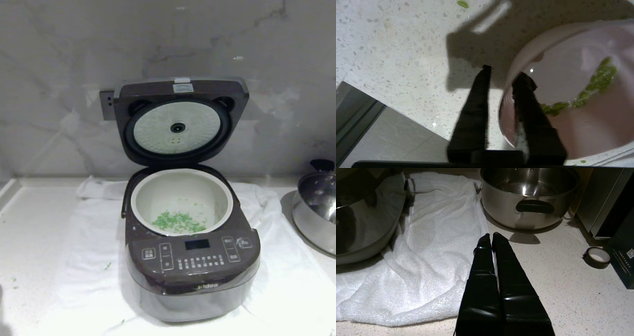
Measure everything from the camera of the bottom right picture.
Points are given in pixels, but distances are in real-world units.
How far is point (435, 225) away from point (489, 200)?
15.6 centimetres

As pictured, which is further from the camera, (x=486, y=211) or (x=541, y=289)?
(x=486, y=211)

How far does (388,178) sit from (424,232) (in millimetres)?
142

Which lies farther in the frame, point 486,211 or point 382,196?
point 486,211

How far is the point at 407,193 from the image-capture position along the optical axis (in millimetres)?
514

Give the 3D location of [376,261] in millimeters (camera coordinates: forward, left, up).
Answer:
(374, 234, -20)

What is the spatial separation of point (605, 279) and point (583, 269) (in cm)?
4.4

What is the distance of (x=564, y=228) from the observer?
1.502 feet

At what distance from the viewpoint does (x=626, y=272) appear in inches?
14.01

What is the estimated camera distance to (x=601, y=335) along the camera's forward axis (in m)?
0.291

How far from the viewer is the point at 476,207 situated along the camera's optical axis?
51.9 cm

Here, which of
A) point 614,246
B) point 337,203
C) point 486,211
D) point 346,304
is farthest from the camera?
point 486,211

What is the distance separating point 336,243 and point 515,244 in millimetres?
347

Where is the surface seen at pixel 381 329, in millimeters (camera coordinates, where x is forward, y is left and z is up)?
(287, 169, -127)

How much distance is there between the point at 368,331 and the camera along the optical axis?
0.284 m

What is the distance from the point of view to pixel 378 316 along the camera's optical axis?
0.956 ft

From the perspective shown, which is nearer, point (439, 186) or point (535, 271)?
point (535, 271)

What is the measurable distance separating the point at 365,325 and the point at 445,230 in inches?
10.20

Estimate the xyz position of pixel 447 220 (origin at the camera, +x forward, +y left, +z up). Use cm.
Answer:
(48.6, 10.4, 8.8)

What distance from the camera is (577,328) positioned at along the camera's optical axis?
0.298 meters

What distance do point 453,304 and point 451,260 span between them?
107mm

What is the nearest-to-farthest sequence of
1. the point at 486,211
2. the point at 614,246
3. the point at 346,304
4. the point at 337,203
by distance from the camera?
the point at 337,203
the point at 346,304
the point at 614,246
the point at 486,211

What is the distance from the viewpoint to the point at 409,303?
31.1 cm
